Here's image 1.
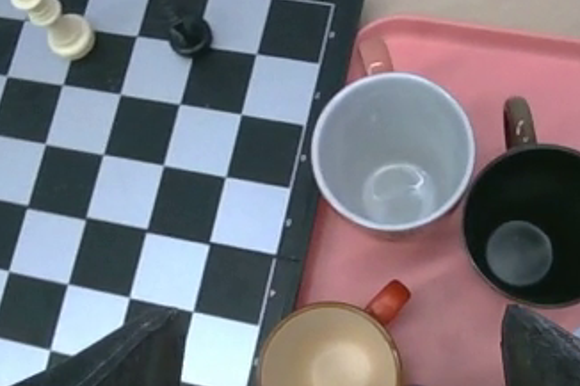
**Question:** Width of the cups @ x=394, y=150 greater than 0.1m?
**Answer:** no

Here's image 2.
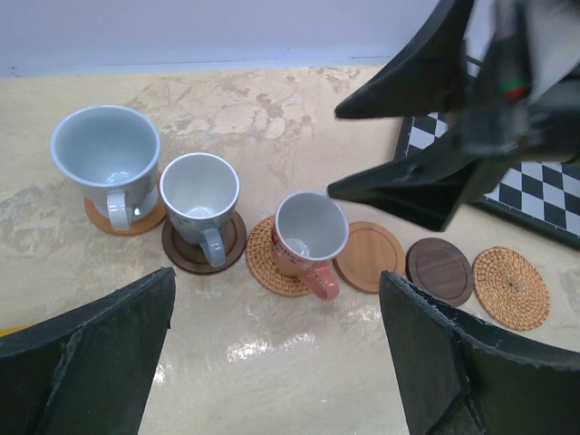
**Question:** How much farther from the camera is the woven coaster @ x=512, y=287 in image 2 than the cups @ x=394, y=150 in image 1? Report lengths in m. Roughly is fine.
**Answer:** 0.08m

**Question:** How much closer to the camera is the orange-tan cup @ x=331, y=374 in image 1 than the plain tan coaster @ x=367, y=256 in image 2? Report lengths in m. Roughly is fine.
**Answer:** 0.09m

